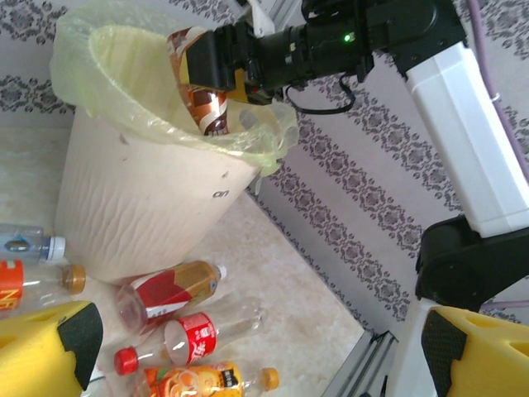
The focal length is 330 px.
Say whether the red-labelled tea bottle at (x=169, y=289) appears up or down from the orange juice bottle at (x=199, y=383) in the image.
up
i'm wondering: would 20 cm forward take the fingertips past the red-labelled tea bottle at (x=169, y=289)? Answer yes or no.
no
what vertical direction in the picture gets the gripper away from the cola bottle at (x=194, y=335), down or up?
up
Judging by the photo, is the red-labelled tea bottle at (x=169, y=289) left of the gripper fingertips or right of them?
left
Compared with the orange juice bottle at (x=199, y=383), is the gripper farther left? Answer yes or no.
no
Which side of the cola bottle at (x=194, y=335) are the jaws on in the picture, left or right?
right
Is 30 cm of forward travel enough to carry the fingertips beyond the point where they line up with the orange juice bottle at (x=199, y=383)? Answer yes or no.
yes
